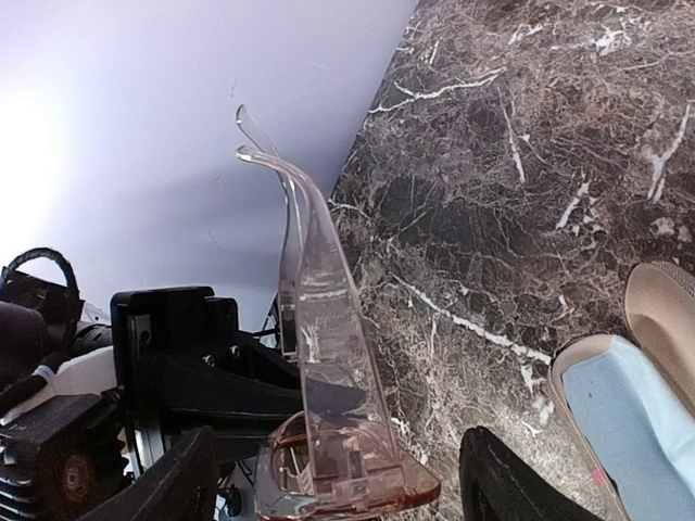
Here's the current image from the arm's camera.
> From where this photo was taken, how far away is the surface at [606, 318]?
0.181 m
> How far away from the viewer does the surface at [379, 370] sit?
0.371 m
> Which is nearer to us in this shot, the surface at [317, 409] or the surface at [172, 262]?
the surface at [317, 409]
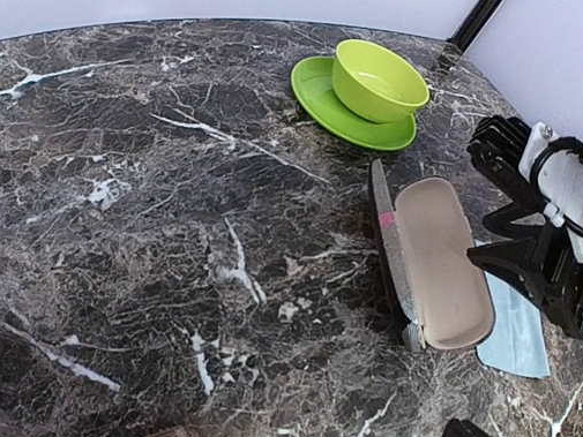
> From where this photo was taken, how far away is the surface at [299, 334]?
0.260 m
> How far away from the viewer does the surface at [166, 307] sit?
0.239 m
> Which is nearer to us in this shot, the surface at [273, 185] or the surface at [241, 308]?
the surface at [241, 308]
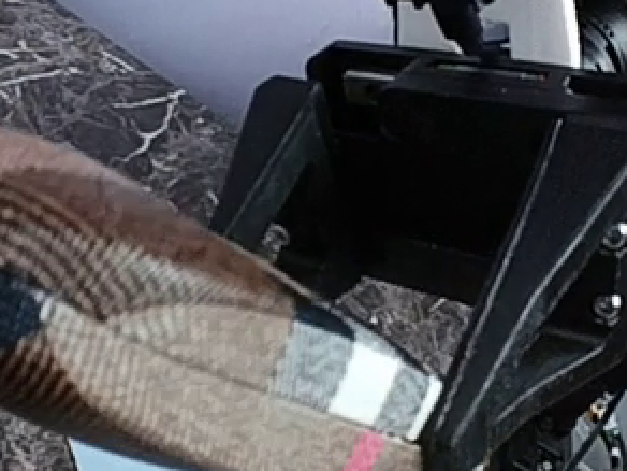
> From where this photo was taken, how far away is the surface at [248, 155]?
0.182 m
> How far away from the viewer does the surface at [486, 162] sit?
0.180 m
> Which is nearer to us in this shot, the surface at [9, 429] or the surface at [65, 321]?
the surface at [65, 321]
